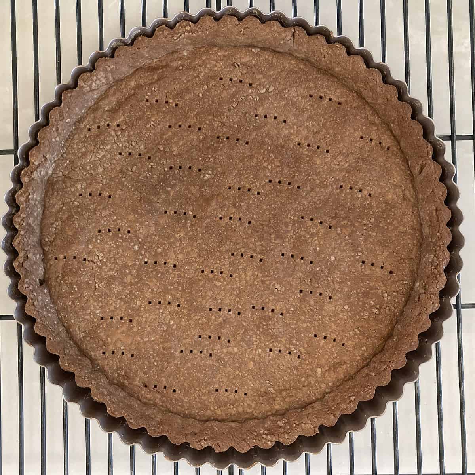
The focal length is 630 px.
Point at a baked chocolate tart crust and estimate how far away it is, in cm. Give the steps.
Location: (286, 214)
Edge pixels: (27, 301), (442, 161)
Span in the image = √((442 - 27)² + (301 - 161)²) = 438 px
Real span ≈ 24.3 cm
Depth = focal length × real span / span in the image = 630 × 24.3 / 438 = 35.0 cm
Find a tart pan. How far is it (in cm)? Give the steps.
Location: (275, 449)
Edge pixels: (49, 376), (451, 170)
Span in the image = √((451 - 49)² + (376 - 170)²) = 452 px
Real span ≈ 24.2 cm
Depth = focal length × real span / span in the image = 630 × 24.2 / 452 = 33.7 cm
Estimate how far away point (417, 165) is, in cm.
34.3
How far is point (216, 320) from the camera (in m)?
0.353
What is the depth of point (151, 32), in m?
0.338
